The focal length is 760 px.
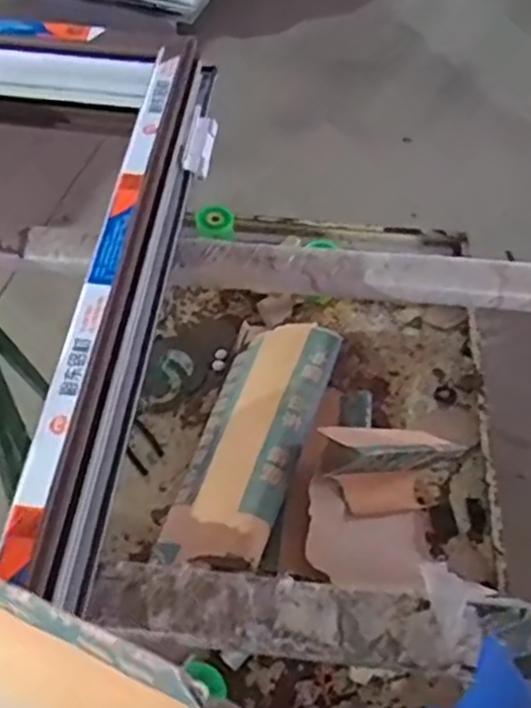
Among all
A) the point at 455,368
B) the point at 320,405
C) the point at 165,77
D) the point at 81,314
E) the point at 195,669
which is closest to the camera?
the point at 81,314

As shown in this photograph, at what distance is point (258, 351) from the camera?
103.1 centimetres

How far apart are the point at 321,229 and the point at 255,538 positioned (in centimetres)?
58.9

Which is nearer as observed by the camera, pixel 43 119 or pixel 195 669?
pixel 195 669

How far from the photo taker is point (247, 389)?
0.99 meters

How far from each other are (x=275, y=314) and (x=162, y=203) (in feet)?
1.21

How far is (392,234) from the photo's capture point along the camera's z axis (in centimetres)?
129.0

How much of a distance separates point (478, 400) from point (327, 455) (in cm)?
23.6

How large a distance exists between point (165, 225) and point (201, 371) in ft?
0.99

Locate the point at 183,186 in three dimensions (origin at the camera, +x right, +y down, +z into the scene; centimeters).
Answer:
(-10.1, -20.7, 92.7)

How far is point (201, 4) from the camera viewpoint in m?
2.69

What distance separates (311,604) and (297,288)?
39.5 centimetres

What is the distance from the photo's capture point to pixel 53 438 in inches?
24.60

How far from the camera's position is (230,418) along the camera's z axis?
3.179 ft

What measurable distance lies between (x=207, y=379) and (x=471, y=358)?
1.276 feet

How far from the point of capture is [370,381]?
3.708 ft

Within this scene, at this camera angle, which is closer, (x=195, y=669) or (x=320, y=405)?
(x=195, y=669)

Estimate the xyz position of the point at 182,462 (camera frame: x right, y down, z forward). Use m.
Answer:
(-0.114, 0.149, 1.045)

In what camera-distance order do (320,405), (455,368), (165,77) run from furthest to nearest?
(455,368) → (320,405) → (165,77)

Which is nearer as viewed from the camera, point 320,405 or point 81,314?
point 81,314

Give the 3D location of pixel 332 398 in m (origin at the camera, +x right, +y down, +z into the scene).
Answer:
(0.094, 0.062, 1.067)

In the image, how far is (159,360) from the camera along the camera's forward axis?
111.6 cm

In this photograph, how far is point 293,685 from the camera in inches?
34.08
